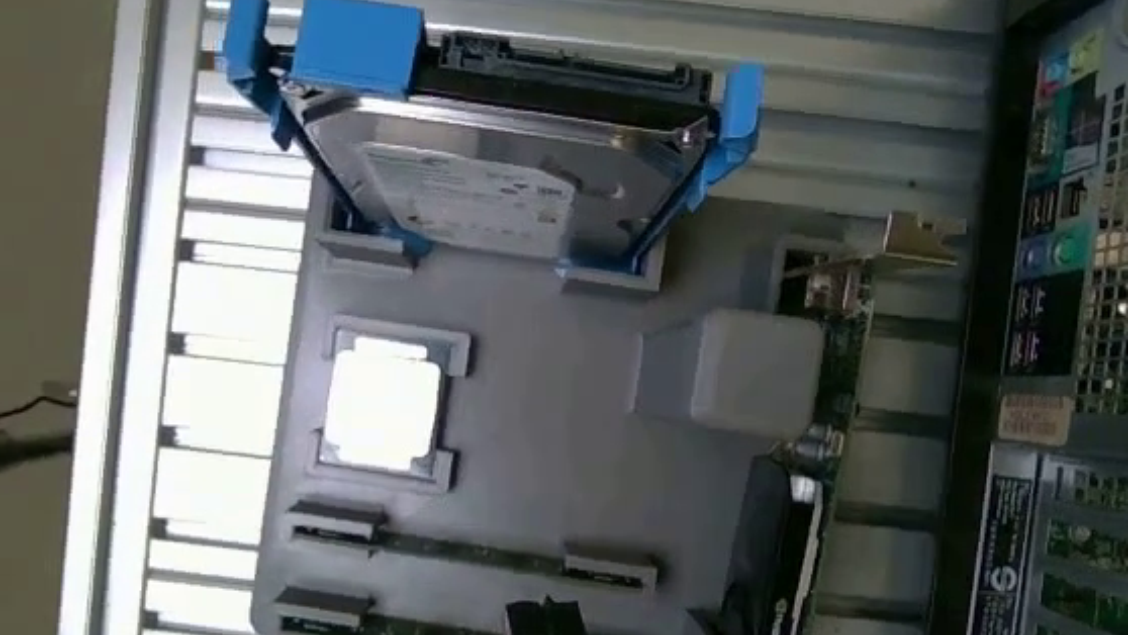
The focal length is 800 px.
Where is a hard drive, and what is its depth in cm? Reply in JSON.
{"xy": [470, 142], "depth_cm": 19.1}
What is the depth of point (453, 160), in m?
0.21
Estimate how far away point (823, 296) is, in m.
0.27
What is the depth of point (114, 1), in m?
1.16
